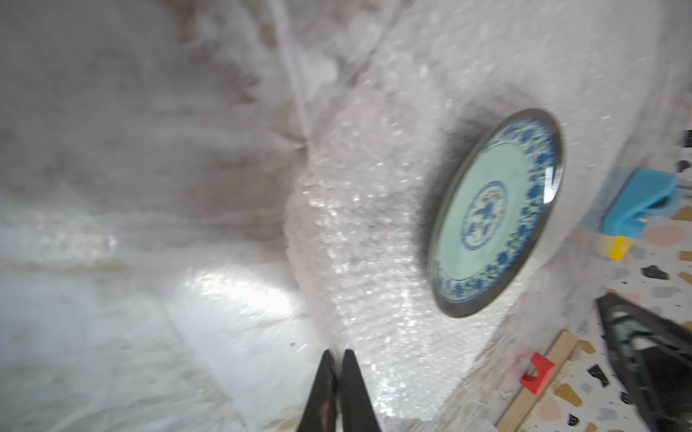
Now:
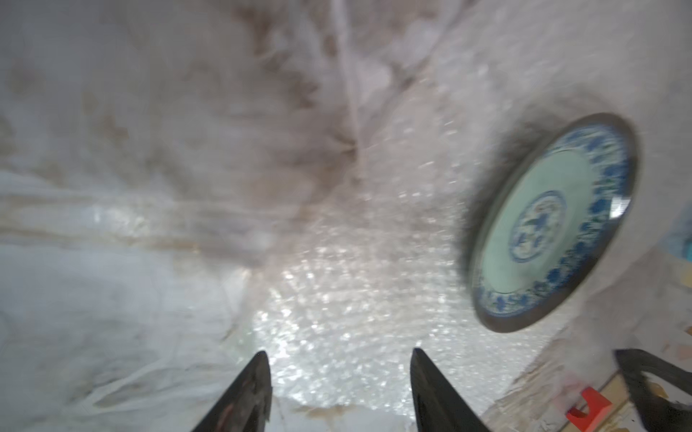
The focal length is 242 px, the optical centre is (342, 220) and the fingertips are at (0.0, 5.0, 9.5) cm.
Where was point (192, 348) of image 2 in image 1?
[132, 382]
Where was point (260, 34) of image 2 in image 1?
[183, 18]
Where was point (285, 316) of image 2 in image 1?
[243, 332]
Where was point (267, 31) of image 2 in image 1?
[192, 16]
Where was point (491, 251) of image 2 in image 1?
[446, 243]
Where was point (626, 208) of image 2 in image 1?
[556, 191]
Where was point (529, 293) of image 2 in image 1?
[483, 276]
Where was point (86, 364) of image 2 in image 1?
out of view
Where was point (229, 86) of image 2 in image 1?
[150, 79]
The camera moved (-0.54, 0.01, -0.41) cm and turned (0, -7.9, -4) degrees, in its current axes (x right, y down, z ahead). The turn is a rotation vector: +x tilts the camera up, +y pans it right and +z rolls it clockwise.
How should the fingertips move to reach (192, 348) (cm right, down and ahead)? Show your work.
Same point in image 1: (132, 382)
Lens distortion: small
With the camera's turn undone = (132, 382) rotated by (0, 7.9, 4) degrees = (175, 353)
Shift in x = 175 − 192 = -17 px
Pixels from centre = 175 − 342 = -167 px
Depth = (focal length × move right − pixels from centre × move ahead) / shift = (242 × (-0.54) − (-167) × (-0.41)) / (-17) = (-130.68 − 68.47) / (-17) = -199.15 / (-17) = 11.7 cm
Right of the camera ≈ -7.2 cm
Down from the camera ≈ 5.8 cm
Offset = (right, down, depth) − fingertips = (-7.2, 5.8, 11.7) − (0.0, 5.0, 9.5) = (-7.2, 0.8, 2.2) cm
Would closing now pinch that exact spot? no
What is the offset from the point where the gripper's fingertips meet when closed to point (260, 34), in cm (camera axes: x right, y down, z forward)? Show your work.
Same point in image 1: (183, 18)
Lens distortion: small
With the camera's turn undone = (183, 18) rotated by (0, 7.9, 4) degrees = (240, 24)
Shift in x = 240 − 260 = -20 px
Pixels from centre = 240 − 342 = -102 px
Depth = (focal length × move right − pixels from centre × move ahead) / shift = (242 × (-0.54) − (-102) × (-0.41)) / (-20) = (-130.68 − 41.82) / (-20) = -172.5 / (-20) = 8.6 cm
Right of the camera ≈ -2.9 cm
Down from the camera ≈ -6.2 cm
Offset = (right, down, depth) − fingertips = (-2.9, -6.2, 8.6) − (0.0, 5.0, 9.5) = (-2.9, -11.2, -0.9) cm
Would closing now pinch that exact spot? no
